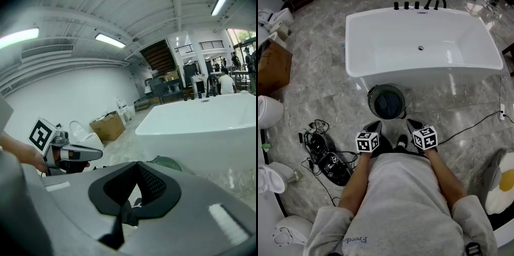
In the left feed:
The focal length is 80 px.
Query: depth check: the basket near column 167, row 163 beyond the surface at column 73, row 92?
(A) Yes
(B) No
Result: (B)
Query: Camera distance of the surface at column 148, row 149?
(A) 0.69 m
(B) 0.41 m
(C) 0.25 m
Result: (A)
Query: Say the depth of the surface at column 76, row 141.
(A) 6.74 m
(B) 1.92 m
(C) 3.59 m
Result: (B)
